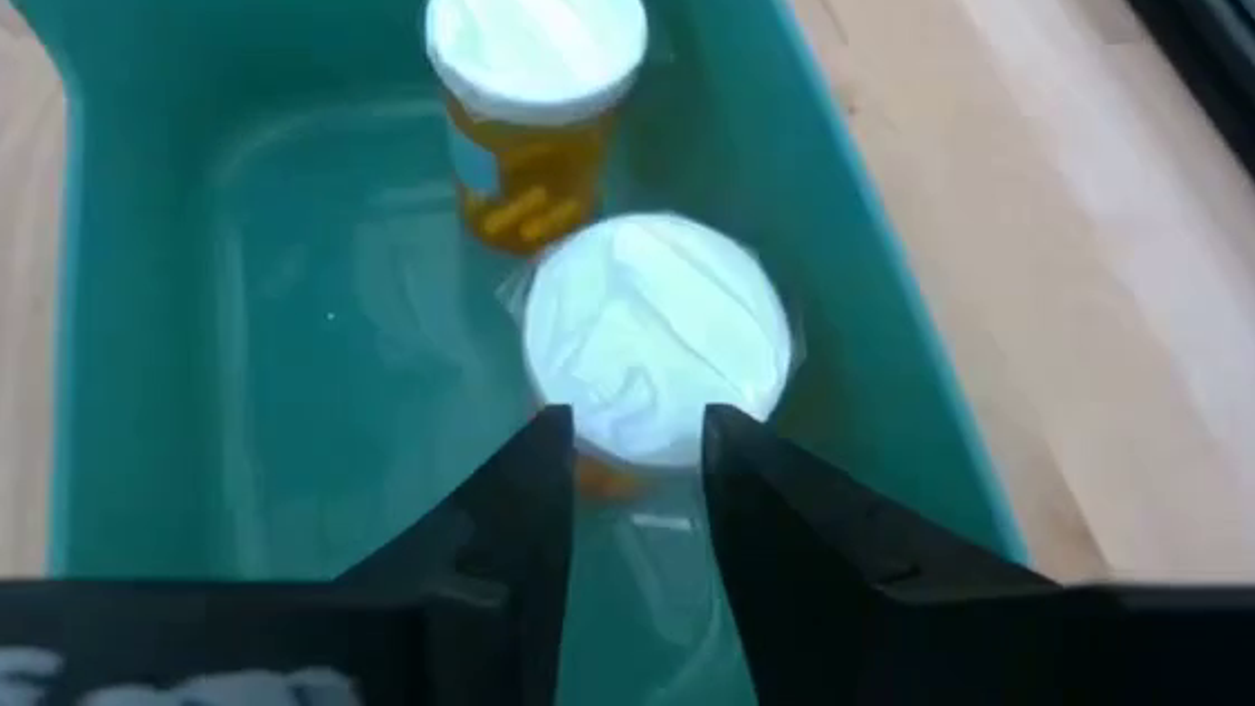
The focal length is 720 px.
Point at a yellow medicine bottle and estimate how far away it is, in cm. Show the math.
Position in the image: (534, 16)
Edge pixels: (447, 112), (635, 73)
Size in pixels = √((635 − 447)² + (112 − 73)²) = 192 px
True size ≈ 3.9 cm
Distance = focal length × true size / size in pixels = 720 × 3.9 / 192 = 14.6 cm
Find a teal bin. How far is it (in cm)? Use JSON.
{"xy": [291, 389], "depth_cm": 17.8}
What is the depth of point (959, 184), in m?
0.222
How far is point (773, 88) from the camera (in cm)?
13.9
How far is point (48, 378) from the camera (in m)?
0.175
